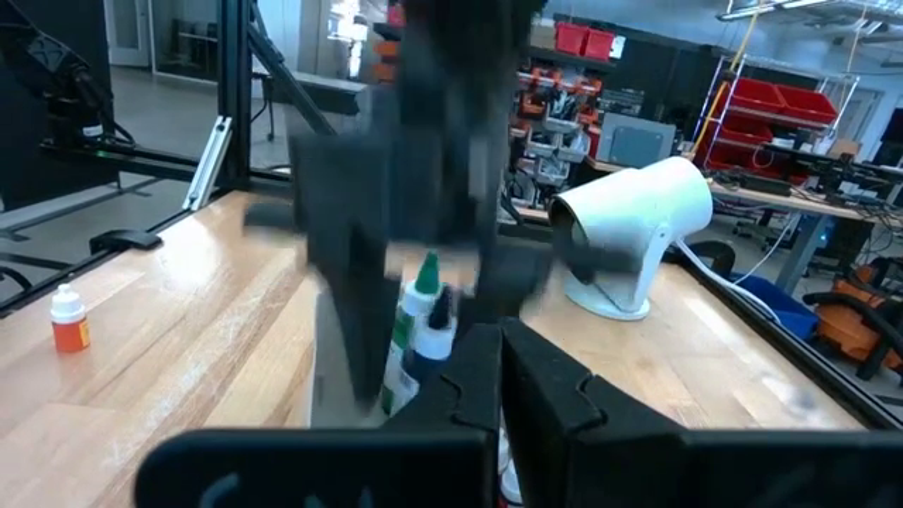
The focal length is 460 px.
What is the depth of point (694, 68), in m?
3.499
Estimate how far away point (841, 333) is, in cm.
223.9
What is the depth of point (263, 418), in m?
0.295
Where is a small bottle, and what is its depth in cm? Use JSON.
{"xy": [67, 308], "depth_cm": 31.1}
